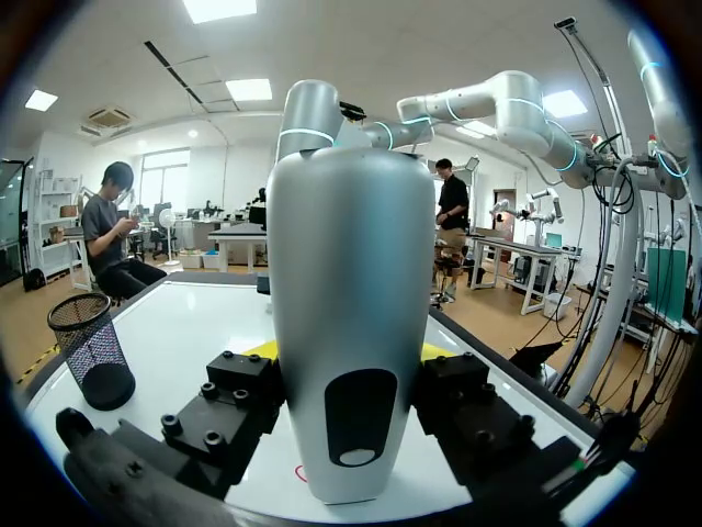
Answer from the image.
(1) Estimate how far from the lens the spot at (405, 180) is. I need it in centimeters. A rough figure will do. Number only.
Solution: 6
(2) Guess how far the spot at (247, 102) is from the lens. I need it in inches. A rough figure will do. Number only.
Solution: 106
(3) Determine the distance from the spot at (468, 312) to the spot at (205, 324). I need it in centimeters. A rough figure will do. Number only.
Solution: 253
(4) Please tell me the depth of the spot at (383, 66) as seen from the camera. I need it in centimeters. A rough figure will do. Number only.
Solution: 190
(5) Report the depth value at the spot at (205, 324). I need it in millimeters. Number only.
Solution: 303
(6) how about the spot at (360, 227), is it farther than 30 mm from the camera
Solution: yes
